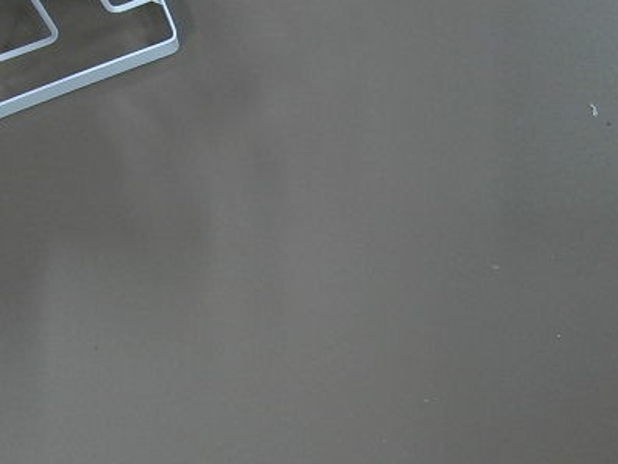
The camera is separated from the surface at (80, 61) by 15.3 in.
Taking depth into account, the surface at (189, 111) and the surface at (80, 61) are 2.5 in apart.
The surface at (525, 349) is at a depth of 15.1 in.
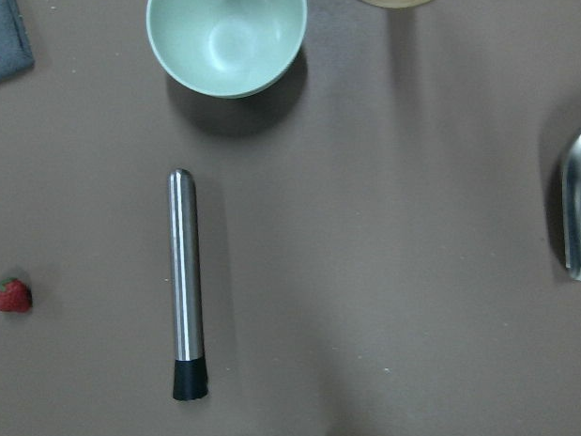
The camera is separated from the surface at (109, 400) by 16.4 in.
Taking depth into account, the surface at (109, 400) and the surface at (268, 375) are 6.2 in apart.
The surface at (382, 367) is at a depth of 15.7 in.
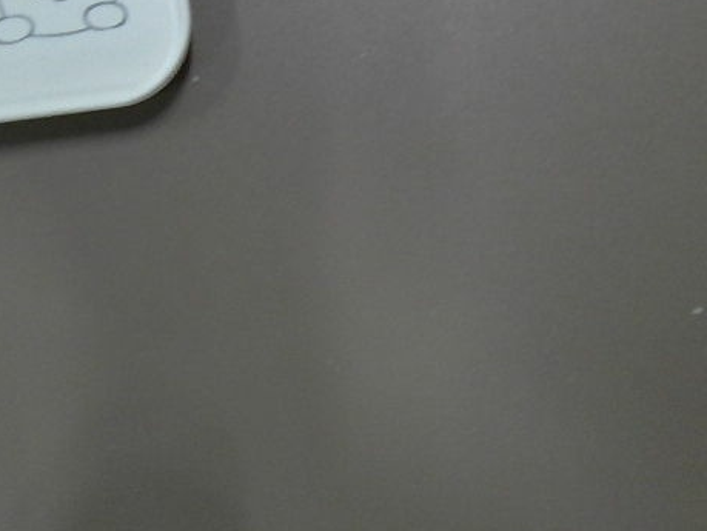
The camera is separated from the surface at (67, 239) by 11.7 in.
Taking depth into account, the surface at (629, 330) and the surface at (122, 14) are 9.7 in apart.
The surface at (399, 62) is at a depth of 11.5 in.
